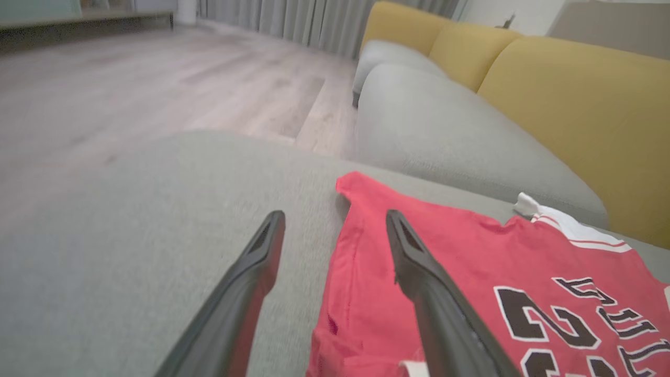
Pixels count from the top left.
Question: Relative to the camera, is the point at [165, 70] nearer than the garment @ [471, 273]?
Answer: Nope

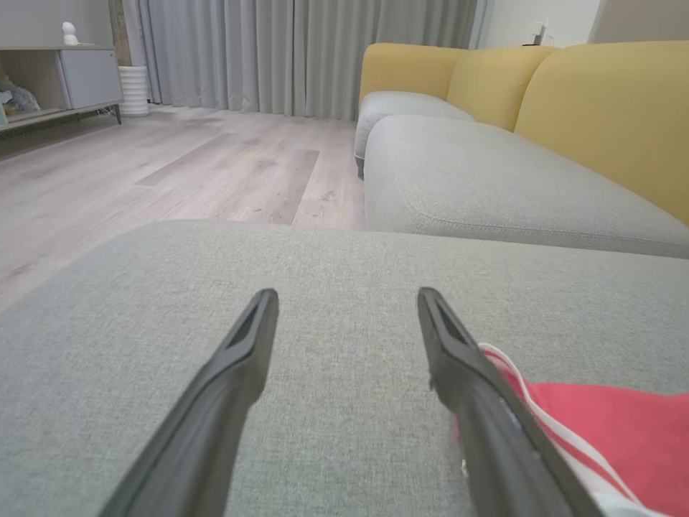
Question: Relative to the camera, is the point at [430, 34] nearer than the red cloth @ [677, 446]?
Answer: Nope

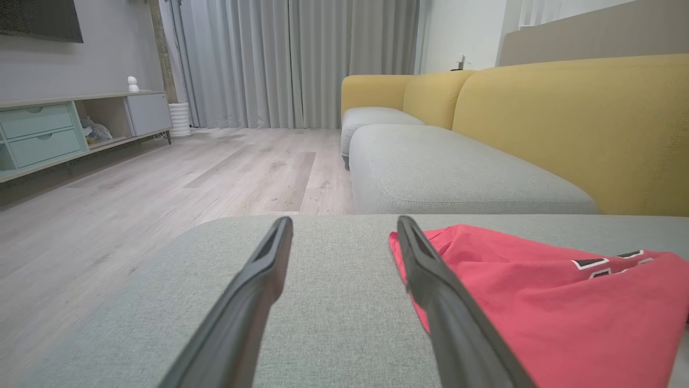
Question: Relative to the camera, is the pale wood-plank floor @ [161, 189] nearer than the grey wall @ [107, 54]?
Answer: Yep

